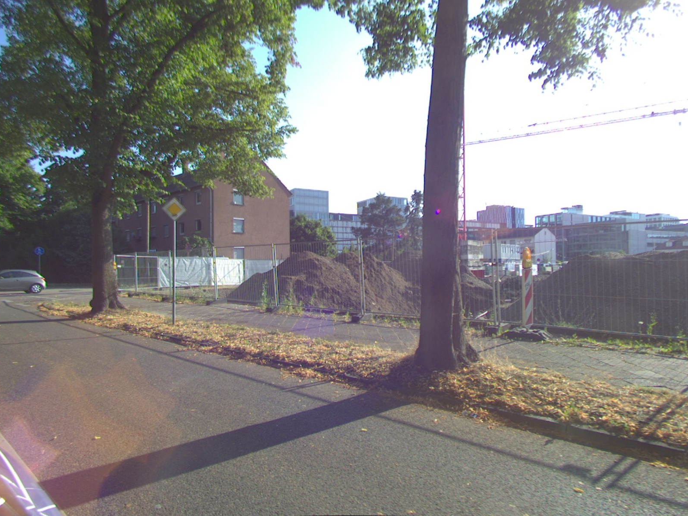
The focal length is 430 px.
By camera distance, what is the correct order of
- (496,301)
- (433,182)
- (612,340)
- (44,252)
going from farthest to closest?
(44,252) → (496,301) → (612,340) → (433,182)

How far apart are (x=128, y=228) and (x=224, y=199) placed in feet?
64.1

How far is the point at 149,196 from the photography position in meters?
14.8

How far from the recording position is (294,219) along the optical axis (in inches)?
2886

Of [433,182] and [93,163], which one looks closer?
[433,182]

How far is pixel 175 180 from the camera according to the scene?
611 inches

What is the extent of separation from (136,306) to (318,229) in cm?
5870

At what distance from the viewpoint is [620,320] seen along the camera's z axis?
13.2 metres

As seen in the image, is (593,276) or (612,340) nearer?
(612,340)

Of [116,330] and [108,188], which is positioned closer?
[116,330]

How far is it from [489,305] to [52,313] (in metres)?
18.8

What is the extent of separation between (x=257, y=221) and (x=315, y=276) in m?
24.3

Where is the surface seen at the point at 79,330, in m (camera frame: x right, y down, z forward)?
(-6.33, 1.69, 10.40)

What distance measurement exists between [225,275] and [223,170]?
15.3 m

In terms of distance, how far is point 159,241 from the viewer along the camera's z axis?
157ft

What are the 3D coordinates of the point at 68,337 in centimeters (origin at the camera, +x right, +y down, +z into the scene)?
(-597, 167, 941)

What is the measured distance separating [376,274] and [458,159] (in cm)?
1831

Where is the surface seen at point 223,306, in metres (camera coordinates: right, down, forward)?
(-4.04, 1.59, 14.51)

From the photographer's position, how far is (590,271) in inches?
602

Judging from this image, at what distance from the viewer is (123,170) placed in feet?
41.3

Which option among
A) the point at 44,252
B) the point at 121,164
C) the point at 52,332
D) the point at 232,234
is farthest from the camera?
the point at 232,234

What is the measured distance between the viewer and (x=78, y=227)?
36912 millimetres

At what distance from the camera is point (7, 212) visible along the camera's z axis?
44.3 meters
